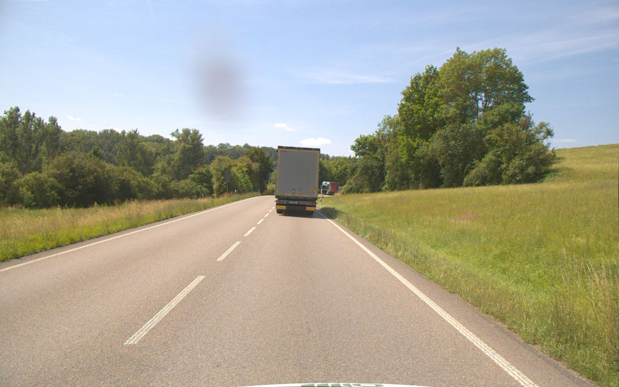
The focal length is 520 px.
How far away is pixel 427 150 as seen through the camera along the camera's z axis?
6882 cm

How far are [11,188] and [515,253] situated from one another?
2376 inches

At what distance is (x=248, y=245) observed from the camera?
13.7 meters

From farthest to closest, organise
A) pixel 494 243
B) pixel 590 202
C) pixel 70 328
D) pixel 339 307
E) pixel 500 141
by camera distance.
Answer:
1. pixel 500 141
2. pixel 590 202
3. pixel 494 243
4. pixel 339 307
5. pixel 70 328

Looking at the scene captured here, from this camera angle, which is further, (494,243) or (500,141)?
(500,141)

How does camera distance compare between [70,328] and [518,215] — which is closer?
[70,328]

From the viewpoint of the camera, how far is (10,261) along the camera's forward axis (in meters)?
9.99

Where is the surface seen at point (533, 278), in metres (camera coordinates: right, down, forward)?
(4.17, 1.61, 9.92)

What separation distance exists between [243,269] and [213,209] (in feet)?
74.8

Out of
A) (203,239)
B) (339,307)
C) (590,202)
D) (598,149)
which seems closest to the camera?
(339,307)

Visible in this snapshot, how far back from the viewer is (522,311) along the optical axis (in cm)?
626

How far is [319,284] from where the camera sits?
27.6 ft

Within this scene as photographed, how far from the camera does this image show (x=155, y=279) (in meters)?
8.48

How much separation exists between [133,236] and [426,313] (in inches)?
423

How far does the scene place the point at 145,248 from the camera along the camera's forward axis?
12.5 meters

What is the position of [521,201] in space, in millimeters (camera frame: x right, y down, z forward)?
(10301, 510, 25882)

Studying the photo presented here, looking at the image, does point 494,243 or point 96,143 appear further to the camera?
point 96,143

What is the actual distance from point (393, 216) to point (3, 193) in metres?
48.8

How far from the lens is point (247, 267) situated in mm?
9971

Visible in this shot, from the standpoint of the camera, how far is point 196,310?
6400 mm

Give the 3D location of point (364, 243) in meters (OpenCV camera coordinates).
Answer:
(1.44, 1.47, 15.06)

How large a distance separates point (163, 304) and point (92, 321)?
1029mm

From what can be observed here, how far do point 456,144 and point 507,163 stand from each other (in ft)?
37.7
